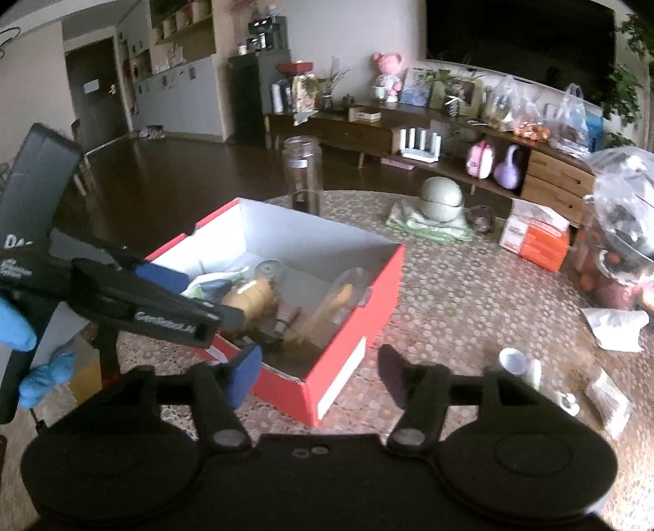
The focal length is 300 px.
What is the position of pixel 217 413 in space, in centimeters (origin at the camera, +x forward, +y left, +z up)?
(6.4, 2.4, -3.2)

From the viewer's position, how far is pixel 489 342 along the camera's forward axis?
0.362 m

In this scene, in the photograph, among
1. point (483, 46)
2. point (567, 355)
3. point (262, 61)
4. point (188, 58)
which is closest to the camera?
point (567, 355)

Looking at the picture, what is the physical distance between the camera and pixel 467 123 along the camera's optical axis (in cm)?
141.2

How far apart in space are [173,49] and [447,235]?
4359mm

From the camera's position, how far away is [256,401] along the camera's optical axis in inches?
12.62

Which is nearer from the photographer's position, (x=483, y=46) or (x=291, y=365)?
(x=291, y=365)

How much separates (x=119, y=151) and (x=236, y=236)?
14.783ft

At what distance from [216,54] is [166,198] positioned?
5.168 ft

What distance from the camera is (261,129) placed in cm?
240.6

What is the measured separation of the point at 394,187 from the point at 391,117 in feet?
1.590

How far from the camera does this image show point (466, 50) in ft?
4.179

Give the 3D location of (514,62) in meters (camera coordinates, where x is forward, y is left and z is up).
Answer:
(1.130, -1.092, 1.223)

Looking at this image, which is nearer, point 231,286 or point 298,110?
point 231,286

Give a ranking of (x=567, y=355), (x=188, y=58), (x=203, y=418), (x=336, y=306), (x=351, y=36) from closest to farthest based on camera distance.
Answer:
(x=203, y=418), (x=336, y=306), (x=567, y=355), (x=351, y=36), (x=188, y=58)

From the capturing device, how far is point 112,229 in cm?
176.3

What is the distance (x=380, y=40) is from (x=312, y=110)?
2.580ft

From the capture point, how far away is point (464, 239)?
0.537 meters

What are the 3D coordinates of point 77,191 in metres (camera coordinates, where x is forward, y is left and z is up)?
(2.493, 2.709, 0.972)

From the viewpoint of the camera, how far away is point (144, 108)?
354.1 centimetres

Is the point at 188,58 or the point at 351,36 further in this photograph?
the point at 188,58

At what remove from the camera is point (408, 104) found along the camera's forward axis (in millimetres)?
1750

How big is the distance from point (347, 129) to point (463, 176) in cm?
83.8
